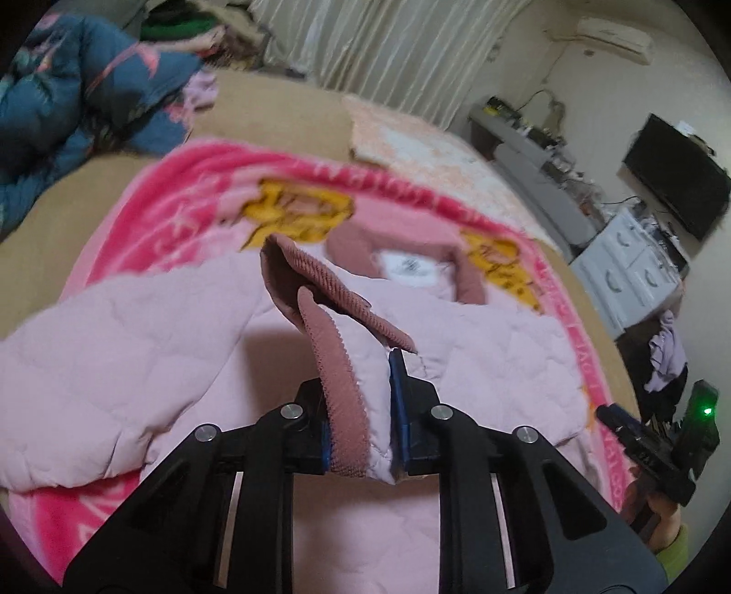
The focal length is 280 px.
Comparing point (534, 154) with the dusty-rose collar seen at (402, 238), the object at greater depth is point (534, 154).
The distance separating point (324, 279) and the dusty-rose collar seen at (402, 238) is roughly 31.7 centimeters.
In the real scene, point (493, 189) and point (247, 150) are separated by 85.3 centimeters, point to point.
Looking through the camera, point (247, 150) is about 43.8 centimeters away.
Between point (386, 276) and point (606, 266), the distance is 144.3 centimeters.
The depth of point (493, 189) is 92.1 centimeters.
